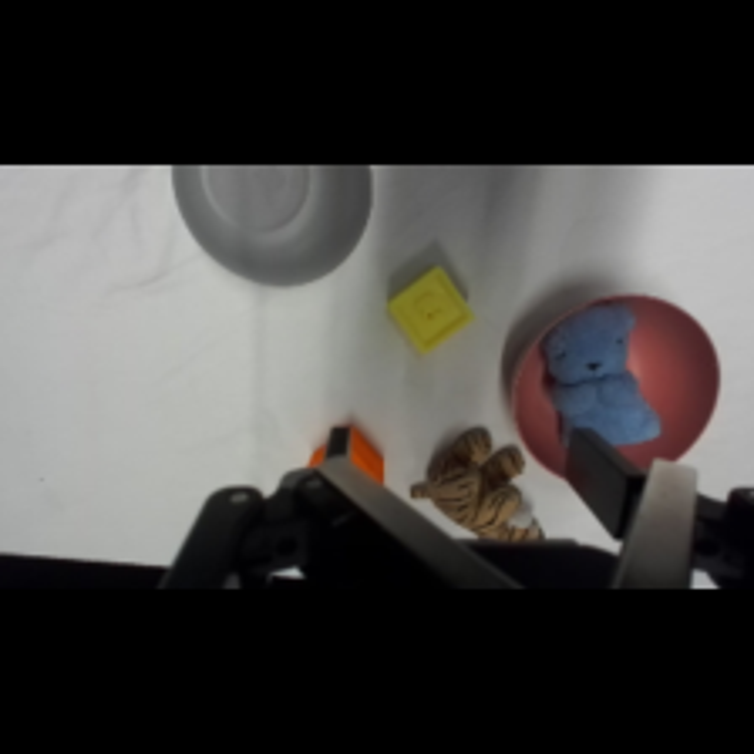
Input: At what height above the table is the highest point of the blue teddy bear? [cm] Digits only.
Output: 6.5
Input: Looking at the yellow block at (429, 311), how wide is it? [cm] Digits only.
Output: 5.5
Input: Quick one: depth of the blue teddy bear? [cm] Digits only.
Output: 35.6
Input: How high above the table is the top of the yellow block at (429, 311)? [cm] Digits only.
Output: 4.7
